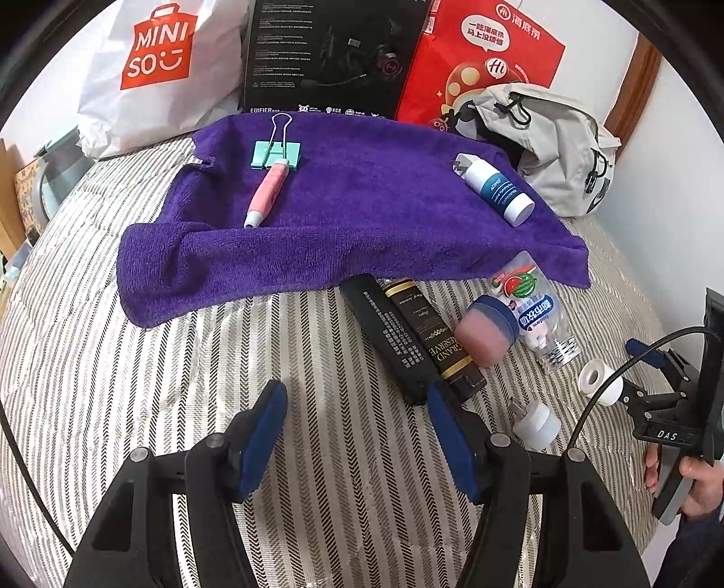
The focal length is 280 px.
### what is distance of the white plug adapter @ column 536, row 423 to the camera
In this image, the depth of the white plug adapter @ column 536, row 423 is roughly 11.5cm.

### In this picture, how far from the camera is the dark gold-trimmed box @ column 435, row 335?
Along the camera's viewing axis, the dark gold-trimmed box @ column 435, row 335 is 14.6cm out.

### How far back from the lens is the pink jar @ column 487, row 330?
Relative to the camera, the pink jar @ column 487, row 330 sits at a depth of 14.5cm.

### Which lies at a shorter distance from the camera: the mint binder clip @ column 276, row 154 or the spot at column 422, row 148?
In the depth comparison of the mint binder clip @ column 276, row 154 and the spot at column 422, row 148, the closer one is the mint binder clip @ column 276, row 154.

